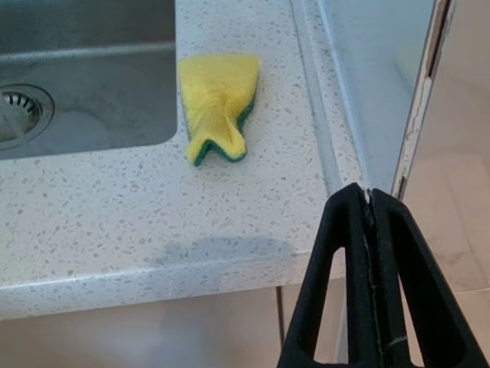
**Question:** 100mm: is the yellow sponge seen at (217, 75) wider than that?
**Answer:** Nope.

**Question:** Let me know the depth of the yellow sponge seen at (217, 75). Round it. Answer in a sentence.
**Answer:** The range from the camera to the yellow sponge seen at (217, 75) is 39cm.

